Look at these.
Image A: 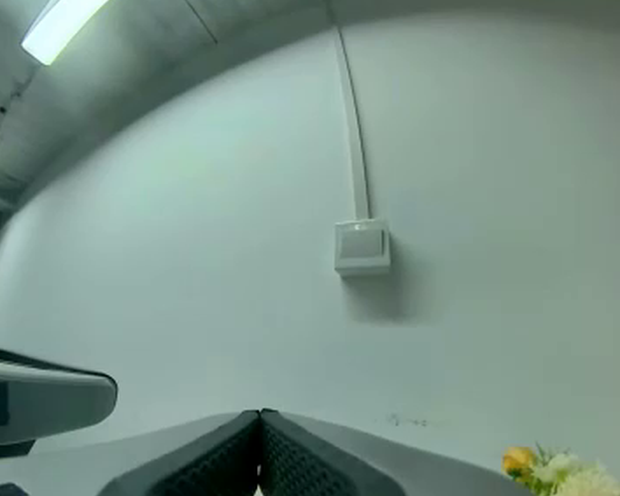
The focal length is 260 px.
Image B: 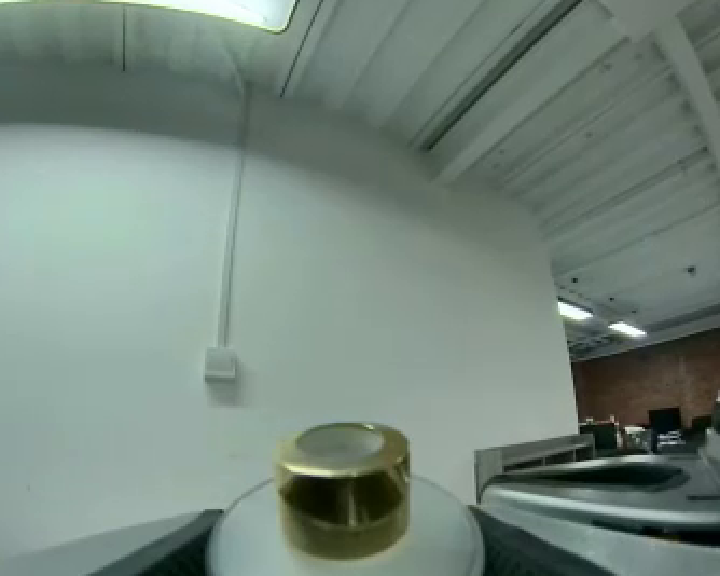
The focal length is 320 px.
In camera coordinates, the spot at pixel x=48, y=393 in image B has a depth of 62.2 cm.
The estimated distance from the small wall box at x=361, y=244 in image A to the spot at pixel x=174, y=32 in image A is 143.1 cm.
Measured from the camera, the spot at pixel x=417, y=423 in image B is 111.8 cm away.
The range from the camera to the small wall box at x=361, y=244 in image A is 41.9 cm.
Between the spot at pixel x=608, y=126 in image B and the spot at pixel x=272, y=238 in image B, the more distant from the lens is the spot at pixel x=608, y=126 in image B.
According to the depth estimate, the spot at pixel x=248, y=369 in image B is 91.0 cm from the camera.
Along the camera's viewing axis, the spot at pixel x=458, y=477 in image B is 111.3 cm out.
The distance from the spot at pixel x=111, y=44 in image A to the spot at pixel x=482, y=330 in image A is 185.3 cm.
